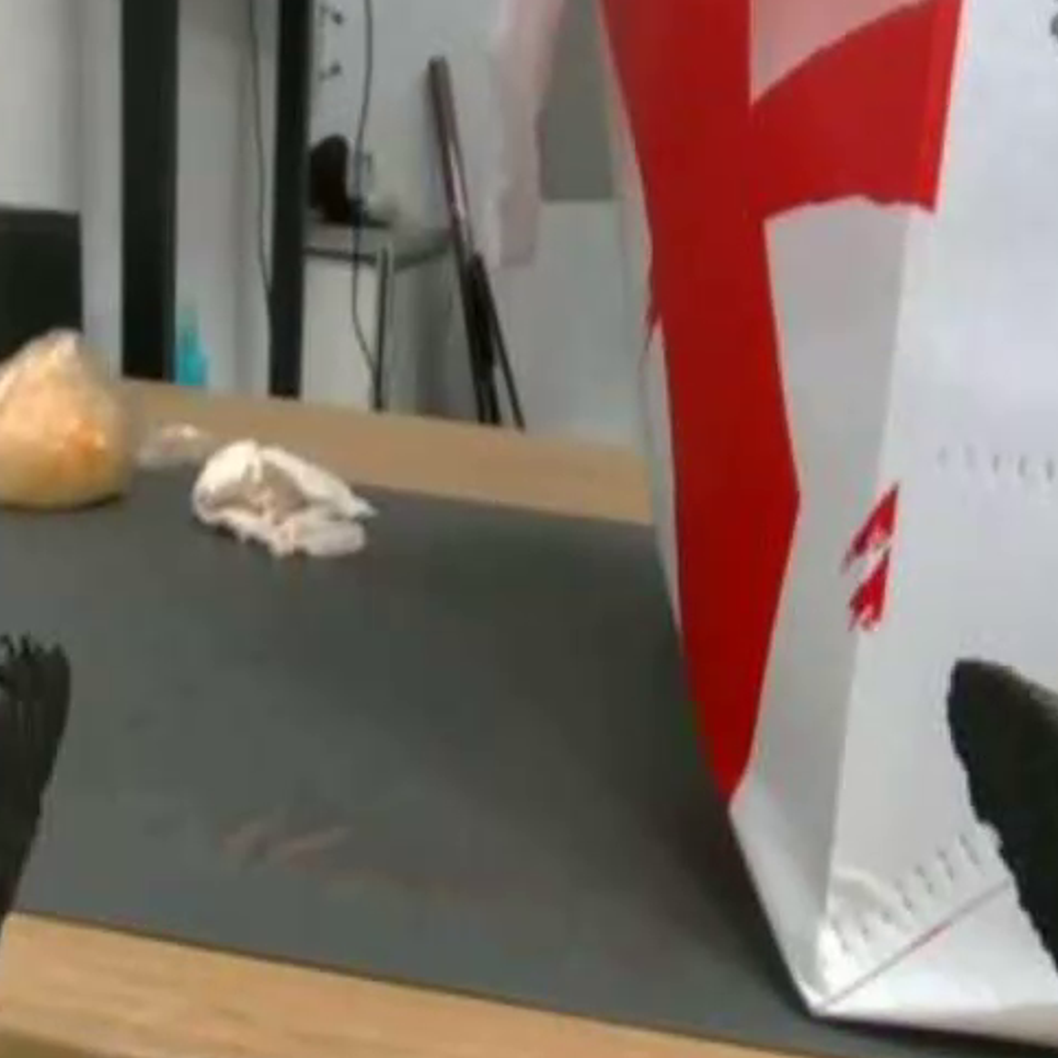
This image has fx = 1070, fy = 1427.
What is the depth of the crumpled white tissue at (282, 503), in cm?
50.8
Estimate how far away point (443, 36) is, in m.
2.828
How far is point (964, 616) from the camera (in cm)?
22.1
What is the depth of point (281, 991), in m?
0.244
